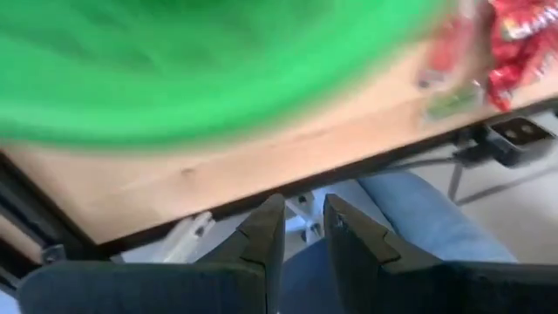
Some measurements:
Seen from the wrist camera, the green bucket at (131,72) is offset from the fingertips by 11.1 centimeters left.
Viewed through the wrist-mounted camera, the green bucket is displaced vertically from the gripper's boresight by 4.6 centimeters up.
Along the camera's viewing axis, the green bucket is 18.9 centimeters out.
